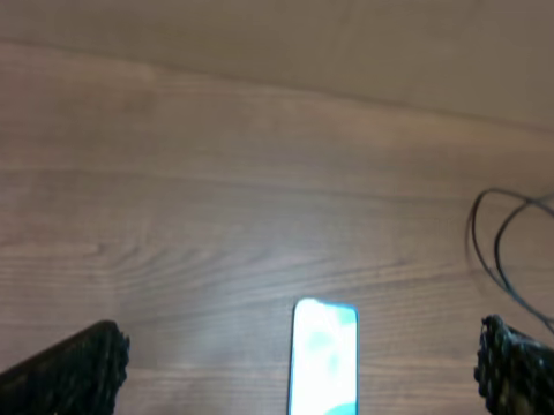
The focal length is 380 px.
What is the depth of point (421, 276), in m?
0.492
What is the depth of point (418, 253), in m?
0.505
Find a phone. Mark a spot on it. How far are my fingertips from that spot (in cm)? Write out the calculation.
Where the fingertips would meet: pixel (302, 340), depth ≈ 9.5 cm
Phone: pixel (323, 372), depth ≈ 40.5 cm
Ahead = object depth - fingertip depth = 40.5 - 9.5 = 31.0 cm
Right of the fingertips ≈ 2.0 cm
Down from the fingertips ≈ 14.5 cm
Straight-line distance = √(ahead² + right² + down²) = √(31.0² + 2.0² + 14.5²) = 34.3 cm
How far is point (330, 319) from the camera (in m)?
0.429
